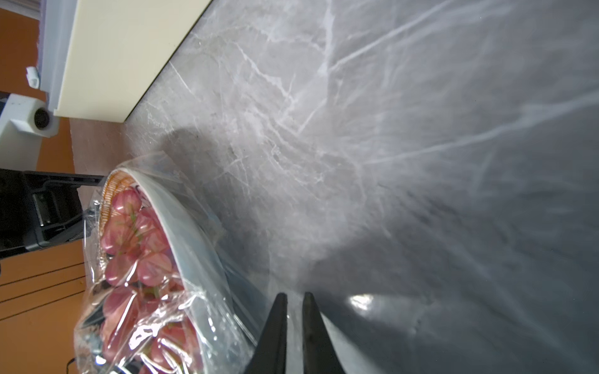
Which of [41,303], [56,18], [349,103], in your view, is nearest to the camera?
[349,103]

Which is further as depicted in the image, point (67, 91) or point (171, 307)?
point (67, 91)

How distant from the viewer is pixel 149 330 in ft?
0.357

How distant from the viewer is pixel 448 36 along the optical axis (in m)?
0.064

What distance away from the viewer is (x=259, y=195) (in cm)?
11.9

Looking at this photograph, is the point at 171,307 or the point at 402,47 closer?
the point at 402,47

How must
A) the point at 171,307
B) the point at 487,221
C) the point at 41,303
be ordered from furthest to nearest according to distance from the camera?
the point at 41,303 → the point at 171,307 → the point at 487,221

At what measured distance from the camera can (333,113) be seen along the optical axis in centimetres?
8.9

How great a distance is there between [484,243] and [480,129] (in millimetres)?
31

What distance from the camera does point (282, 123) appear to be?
0.105m

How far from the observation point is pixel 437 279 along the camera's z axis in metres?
0.072

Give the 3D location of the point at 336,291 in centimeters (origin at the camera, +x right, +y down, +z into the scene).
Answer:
(1.6, 4.3, 9.5)

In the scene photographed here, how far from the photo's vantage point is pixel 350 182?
0.284 ft

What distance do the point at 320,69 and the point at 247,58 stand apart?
0.165 ft

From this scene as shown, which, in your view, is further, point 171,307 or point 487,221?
point 171,307

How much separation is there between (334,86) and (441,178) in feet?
0.167

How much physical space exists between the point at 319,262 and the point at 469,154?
0.068m

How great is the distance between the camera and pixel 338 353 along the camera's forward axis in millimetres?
97

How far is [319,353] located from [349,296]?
0.031 metres

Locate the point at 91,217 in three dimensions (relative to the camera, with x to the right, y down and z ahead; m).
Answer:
(-0.203, 0.028, 0.201)

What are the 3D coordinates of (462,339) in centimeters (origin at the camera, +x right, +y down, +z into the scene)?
(5.1, 4.5, 6.9)

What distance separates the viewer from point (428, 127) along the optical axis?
6.9cm

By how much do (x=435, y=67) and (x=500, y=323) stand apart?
0.240 ft
